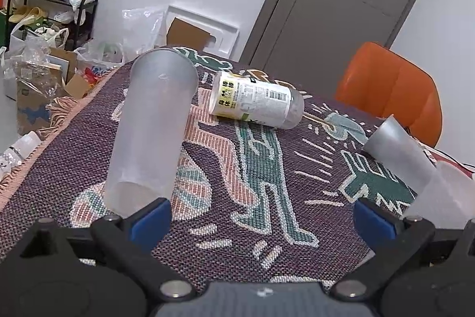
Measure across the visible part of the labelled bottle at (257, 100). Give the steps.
Actual span: about 6.0 cm
Endpoints: (253, 122), (261, 80)
Span in the image = sqrt((261 - 253)^2 + (122 - 80)^2) = 43 px
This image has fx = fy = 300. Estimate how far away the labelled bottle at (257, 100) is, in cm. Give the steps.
Depth = focal length * actual span / span in the image = 300 * 6.0 / 43 = 41.9 cm
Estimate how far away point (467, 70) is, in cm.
118.6
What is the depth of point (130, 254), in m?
0.072
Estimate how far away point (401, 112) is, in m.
1.017
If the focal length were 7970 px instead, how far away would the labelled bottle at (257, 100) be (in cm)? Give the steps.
Depth = focal length * actual span / span in the image = 7970 * 6.0 / 43 = 1112.1 cm
